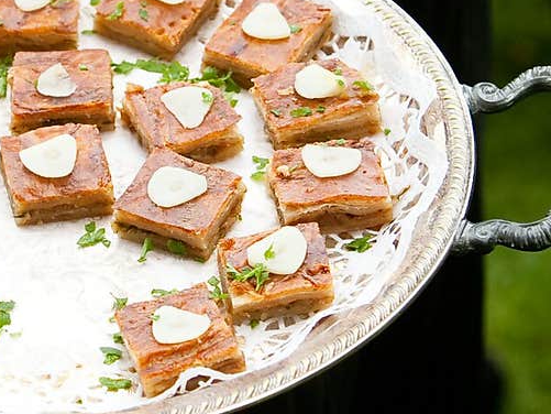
Width-wise, the square appetizer at 178,338 comes in at 50 millimeters.
The physical width of the pastry square appetizer at 179,204 comes out to 47 millimeters.
